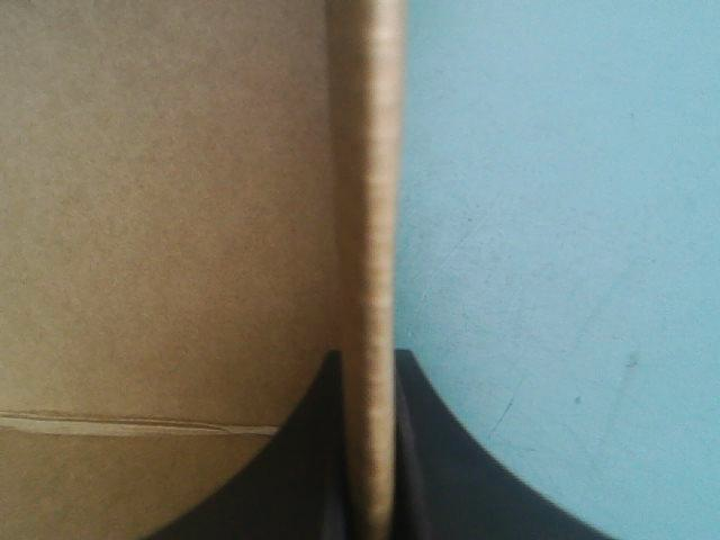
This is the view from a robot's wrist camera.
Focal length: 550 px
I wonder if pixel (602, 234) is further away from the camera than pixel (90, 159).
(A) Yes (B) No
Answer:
A
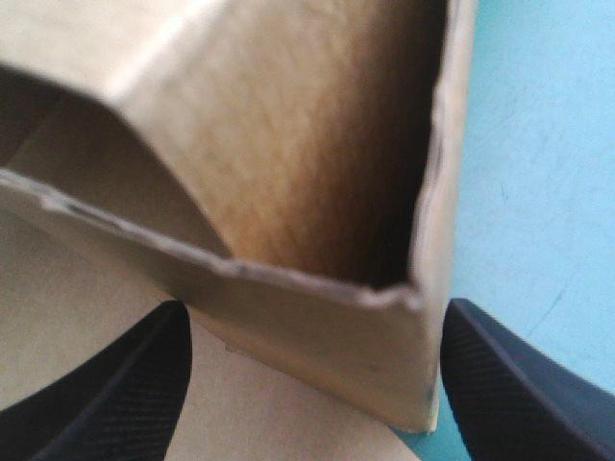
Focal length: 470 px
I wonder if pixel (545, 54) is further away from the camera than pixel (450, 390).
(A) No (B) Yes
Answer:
B
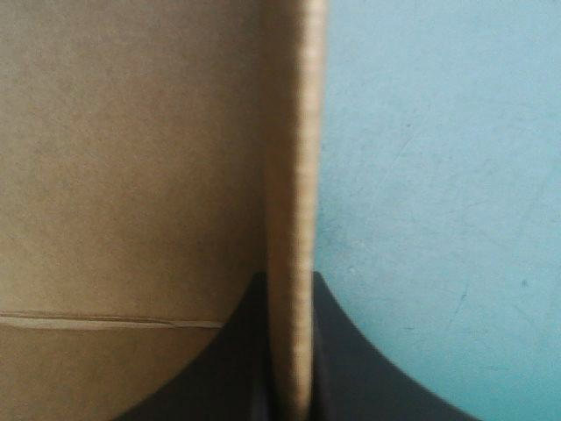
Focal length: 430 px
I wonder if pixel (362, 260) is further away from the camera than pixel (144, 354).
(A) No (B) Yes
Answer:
B
